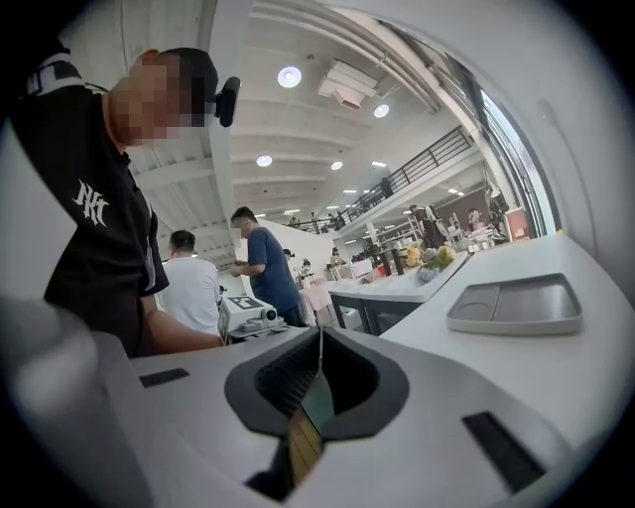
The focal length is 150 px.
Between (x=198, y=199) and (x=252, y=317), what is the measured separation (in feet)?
9.149

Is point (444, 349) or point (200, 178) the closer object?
point (444, 349)

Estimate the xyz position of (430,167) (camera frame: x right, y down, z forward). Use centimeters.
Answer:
(360.5, -288.5, 386.5)

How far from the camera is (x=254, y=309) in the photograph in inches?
9.15

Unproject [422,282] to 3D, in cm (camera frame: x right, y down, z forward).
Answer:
(67.7, 18.2, 87.9)

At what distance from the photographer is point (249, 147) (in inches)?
144.12

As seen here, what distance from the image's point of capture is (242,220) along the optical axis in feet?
4.192

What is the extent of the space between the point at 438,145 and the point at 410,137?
1.083 meters

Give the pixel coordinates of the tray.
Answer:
[517, 307]

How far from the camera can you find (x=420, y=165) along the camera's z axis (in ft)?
13.344

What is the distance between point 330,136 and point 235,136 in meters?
2.926

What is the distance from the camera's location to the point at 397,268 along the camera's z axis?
37.44 inches

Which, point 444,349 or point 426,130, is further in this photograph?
point 426,130

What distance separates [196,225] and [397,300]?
3.698m

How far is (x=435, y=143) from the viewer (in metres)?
3.381

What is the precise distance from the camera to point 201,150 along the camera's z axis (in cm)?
127.2

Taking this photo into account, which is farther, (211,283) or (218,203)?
(218,203)

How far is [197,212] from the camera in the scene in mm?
2292
